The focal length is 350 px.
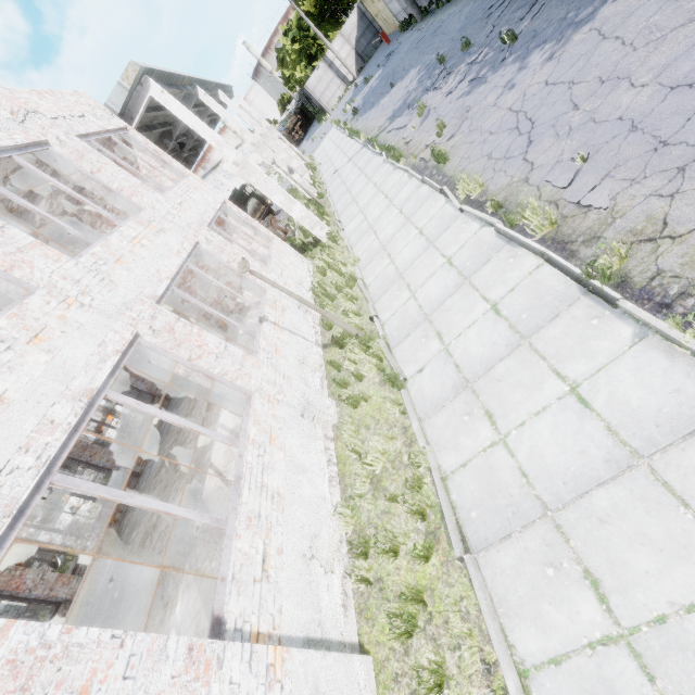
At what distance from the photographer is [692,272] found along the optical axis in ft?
12.1

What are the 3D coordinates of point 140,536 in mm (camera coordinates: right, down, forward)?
(-5976, 5474, 10039)

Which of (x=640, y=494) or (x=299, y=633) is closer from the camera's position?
(x=640, y=494)

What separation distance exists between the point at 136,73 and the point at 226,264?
707 centimetres

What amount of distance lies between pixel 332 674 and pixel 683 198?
683 cm

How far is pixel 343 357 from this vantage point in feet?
28.3

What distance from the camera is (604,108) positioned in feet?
19.5

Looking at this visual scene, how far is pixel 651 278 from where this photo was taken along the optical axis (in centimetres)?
398

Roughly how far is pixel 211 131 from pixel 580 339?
1339 centimetres

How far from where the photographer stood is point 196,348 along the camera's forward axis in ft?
19.5

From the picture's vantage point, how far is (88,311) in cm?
521

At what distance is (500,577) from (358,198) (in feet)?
45.4

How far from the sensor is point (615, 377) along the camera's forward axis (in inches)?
147

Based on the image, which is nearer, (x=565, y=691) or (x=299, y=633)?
(x=565, y=691)

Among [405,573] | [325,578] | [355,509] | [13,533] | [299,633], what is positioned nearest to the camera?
[13,533]

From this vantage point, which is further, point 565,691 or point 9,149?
point 9,149

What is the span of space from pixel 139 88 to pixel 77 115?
298 cm

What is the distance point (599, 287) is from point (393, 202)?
26.7 ft

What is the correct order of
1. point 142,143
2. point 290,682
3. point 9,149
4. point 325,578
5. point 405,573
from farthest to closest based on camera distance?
point 142,143 → point 9,149 → point 325,578 → point 405,573 → point 290,682

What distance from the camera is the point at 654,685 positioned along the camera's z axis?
255 cm

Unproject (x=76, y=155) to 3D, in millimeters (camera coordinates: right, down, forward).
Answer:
(-6134, -4339, 7867)

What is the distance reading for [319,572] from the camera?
483 centimetres

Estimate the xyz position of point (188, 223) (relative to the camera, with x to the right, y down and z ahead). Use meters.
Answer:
(-4.13, -3.23, 9.03)
